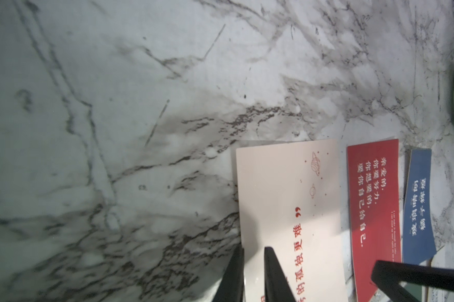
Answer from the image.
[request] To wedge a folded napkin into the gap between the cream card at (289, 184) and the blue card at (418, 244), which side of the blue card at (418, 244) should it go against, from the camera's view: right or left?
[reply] Left
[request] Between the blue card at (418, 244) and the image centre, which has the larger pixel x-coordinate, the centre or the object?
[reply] The object
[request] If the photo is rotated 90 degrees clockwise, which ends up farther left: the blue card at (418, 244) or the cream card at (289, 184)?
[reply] The blue card
